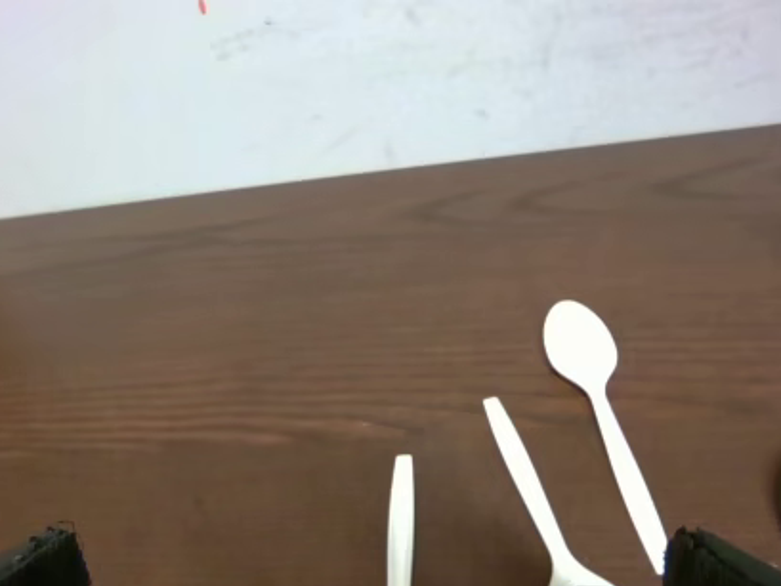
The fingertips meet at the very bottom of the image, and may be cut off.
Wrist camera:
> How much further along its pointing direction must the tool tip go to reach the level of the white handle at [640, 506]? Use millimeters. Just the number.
142
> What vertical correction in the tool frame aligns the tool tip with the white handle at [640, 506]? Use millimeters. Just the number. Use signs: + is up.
-111
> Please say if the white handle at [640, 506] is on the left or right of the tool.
right
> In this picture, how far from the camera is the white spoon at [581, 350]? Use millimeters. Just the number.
348
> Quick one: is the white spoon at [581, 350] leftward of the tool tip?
no
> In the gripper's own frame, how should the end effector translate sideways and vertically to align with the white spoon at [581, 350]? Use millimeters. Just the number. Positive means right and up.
120, -84
